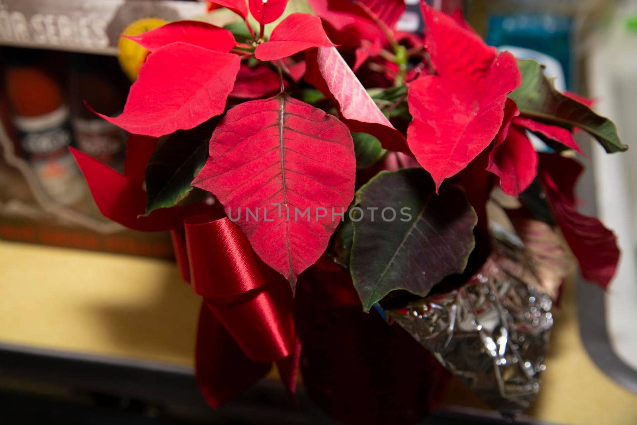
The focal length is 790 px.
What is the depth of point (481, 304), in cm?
45.3
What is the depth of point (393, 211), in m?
0.402
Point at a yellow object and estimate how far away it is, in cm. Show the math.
Location: (133, 49)
Opposite edges: (124, 73), (147, 18)
Size in the image = √((147 - 124)² + (73 - 18)²) = 60 px
Real size ≈ 4.2 cm
Depth = focal length · real size / size in the image = 790 · 4.2 / 60 = 55.3 cm
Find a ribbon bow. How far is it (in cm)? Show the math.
Location: (214, 277)
Opposite edges: (73, 148), (292, 397)
Size in the image = √((292 - 73)² + (397 - 148)²) = 332 px
Real size ≈ 18.2 cm
Depth = focal length · real size / size in the image = 790 · 18.2 / 332 = 43.3 cm
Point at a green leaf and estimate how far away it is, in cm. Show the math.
Location: (408, 234)
Opposite edges: (358, 294), (452, 185)
Size in the image = √((452 - 358)² + (294 - 185)²) = 144 px
Real size ≈ 7.2 cm
Depth = focal length · real size / size in the image = 790 · 7.2 / 144 = 39.5 cm
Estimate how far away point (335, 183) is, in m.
0.368
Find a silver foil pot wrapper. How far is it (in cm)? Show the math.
Location: (489, 329)
Opposite edges: (494, 241), (508, 414)
Size in the image = √((508 - 494)² + (414 - 241)²) = 174 px
Real size ≈ 10.0 cm
Depth = focal length · real size / size in the image = 790 · 10.0 / 174 = 45.4 cm
